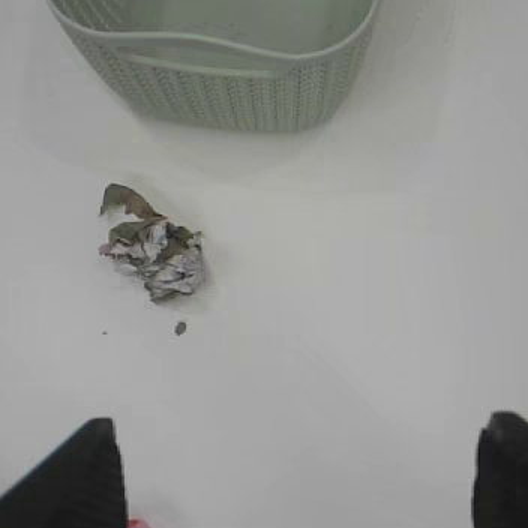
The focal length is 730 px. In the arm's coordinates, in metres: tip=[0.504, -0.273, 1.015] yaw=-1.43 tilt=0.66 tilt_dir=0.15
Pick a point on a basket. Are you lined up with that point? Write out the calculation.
Basket: pixel (218, 77)
Spot straight below the gripper: (293, 447)
Gap right in the picture ~ -0.032 m
Gap up in the picture ~ 0.160 m
Picture right, in the arm's axes = (cos(yaw), sin(yaw)) = (cos(-1.43), sin(-1.43)) = (0.140, -0.990)
Picture up, in the arm's axes = (-sin(yaw), cos(yaw)) = (0.990, 0.140)
Move = gap right * picture right + gap up * picture up = -0.032 * (0.140, -0.990) + 0.160 * (0.990, 0.140) = (0.154, 0.054) m
New position = tip + move = (0.504, -0.273) + (0.154, 0.054) = (0.658, -0.219) m
Length of the move = sqrt(0.154**2 + 0.054**2) = 0.163 m
Lined up (within 0.02 m)? 0.163 >= 0.02, so no
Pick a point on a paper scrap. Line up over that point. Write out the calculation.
Paper scrap: pixel (153, 251)
Spot straight below the gripper: (293, 447)
Gap right in the picture ~ -0.067 m
Gap up in the picture ~ 0.095 m
Picture right, in the arm's axes = (cos(yaw), sin(yaw)) = (cos(-1.43), sin(-1.43)) = (0.140, -0.990)
Picture up, in the arm's axes = (-sin(yaw), cos(yaw)) = (0.990, 0.140)
Move = gap right * picture right + gap up * picture up = -0.067 * (0.140, -0.990) + 0.095 * (0.990, 0.140) = (0.085, 0.080) m
New position = tip + move = (0.504, -0.273) + (0.085, 0.080) = (0.589, -0.193) m
Length of the move = sqrt(0.085**2 + 0.080**2) = 0.117 m
Lined up already (within 0.02 m)? 0.117 >= 0.02, so no
